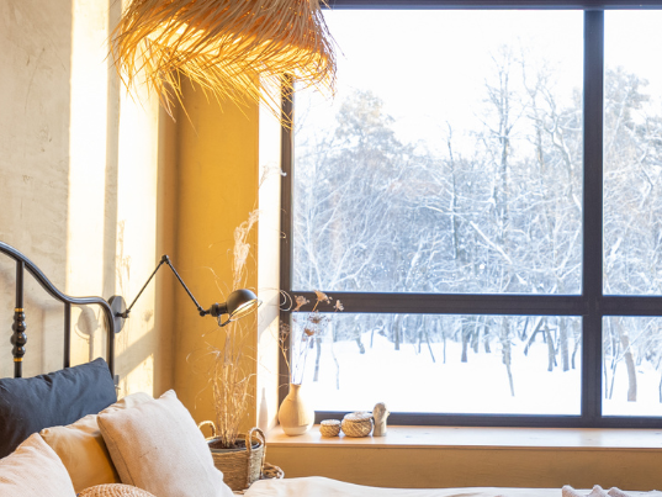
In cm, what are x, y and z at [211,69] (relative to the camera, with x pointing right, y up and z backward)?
(-25, 40, -200)

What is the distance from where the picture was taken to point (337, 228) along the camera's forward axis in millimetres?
4128

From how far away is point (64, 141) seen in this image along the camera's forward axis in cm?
301

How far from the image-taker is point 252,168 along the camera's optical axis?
12.7 feet

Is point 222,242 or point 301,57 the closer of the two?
point 301,57

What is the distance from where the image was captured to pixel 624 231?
3.84m

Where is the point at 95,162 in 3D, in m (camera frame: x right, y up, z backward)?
(-0.79, 0.30, -3.22)

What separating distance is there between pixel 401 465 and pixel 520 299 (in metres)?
0.94

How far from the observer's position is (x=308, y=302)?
411 centimetres

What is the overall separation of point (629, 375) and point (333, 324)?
1.42 m

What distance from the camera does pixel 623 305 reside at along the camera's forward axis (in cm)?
382

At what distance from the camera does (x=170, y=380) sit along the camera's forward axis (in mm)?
3878

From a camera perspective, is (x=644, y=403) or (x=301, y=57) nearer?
(x=301, y=57)

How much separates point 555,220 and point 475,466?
1196 mm

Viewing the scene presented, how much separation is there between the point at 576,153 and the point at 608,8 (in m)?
0.68

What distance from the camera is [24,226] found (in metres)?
2.80

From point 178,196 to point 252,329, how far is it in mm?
670

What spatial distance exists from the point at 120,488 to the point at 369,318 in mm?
2097

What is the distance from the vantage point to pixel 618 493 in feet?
8.65

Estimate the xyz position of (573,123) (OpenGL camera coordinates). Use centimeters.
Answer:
(116, 59, -392)
